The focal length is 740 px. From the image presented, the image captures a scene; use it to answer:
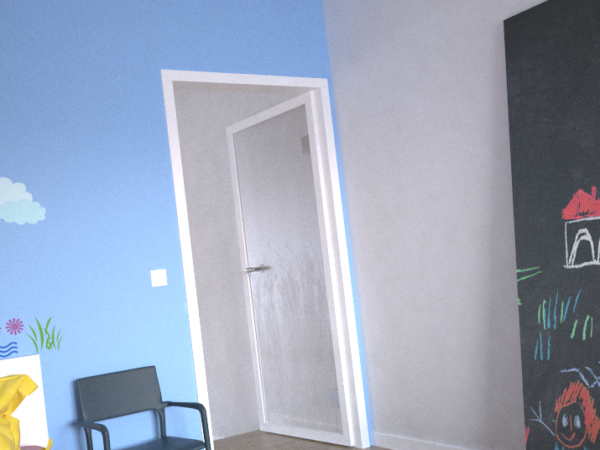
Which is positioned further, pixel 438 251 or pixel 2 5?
pixel 438 251

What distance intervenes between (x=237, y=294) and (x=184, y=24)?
222 cm

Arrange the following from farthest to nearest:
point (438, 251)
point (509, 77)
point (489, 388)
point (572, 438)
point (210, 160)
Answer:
point (210, 160) → point (438, 251) → point (489, 388) → point (509, 77) → point (572, 438)

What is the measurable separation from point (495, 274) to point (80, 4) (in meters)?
2.33

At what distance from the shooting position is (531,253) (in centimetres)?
309

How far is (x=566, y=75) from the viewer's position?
9.83 feet

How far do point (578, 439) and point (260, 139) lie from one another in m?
2.71

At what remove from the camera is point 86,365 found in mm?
3379

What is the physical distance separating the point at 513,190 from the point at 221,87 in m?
1.69

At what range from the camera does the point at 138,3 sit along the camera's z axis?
12.3ft

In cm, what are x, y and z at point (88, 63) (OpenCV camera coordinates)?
(-101, -77, 357)

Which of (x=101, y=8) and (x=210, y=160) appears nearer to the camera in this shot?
(x=101, y=8)

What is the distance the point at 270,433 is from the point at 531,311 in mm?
2348

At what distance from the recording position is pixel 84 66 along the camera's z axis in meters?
3.56

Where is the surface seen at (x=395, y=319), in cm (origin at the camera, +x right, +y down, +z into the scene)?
(52, 51, 402)

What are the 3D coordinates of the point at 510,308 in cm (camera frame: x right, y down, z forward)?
(95, 38, 336)

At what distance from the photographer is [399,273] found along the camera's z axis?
397 centimetres

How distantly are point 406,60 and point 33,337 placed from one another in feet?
7.41

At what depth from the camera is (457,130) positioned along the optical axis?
3.57 meters

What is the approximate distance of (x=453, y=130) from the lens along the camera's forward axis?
360 centimetres

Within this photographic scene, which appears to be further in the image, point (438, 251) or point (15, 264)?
point (438, 251)

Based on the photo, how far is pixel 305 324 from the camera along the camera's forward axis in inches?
178

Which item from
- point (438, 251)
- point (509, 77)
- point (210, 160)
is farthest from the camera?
point (210, 160)
